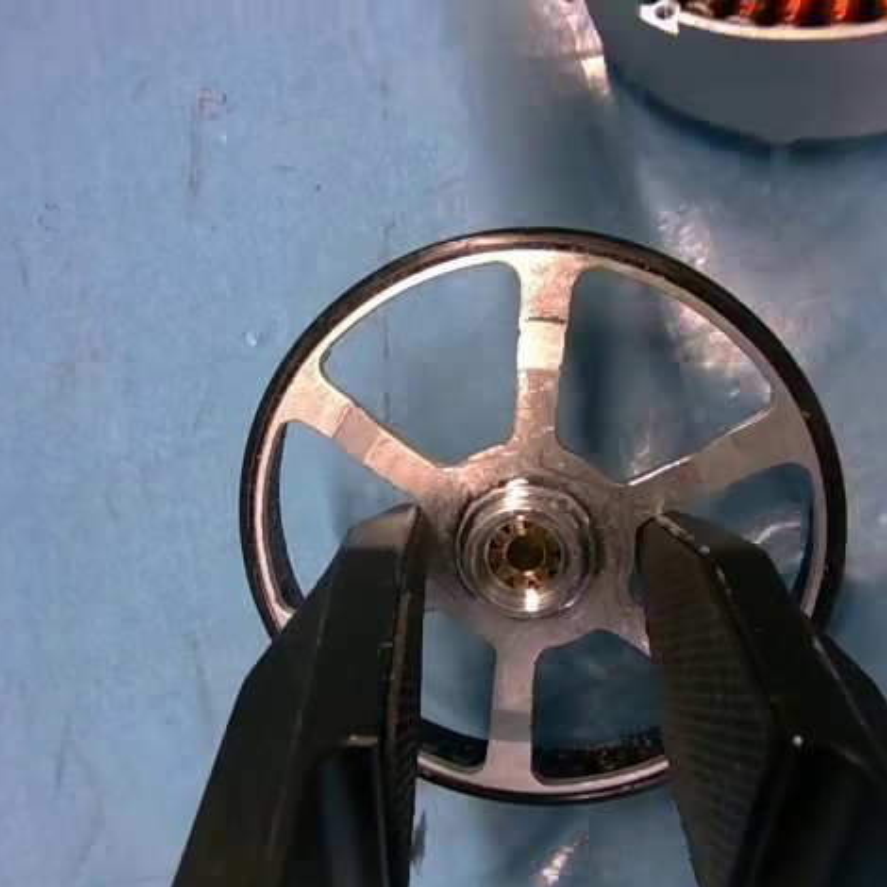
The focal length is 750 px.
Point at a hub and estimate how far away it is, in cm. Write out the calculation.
Location: (525, 546)
Opposite edges: (524, 482), (524, 616)
Apparent size = 616 - 482 = 134 px
True size ≈ 2.0 cm
Distance from the camera = focal length · true size / apparent size = 750 · 2.0 / 134 = 11.2 cm
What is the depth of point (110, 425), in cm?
16.5
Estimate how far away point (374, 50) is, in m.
0.157
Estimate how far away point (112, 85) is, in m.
0.183
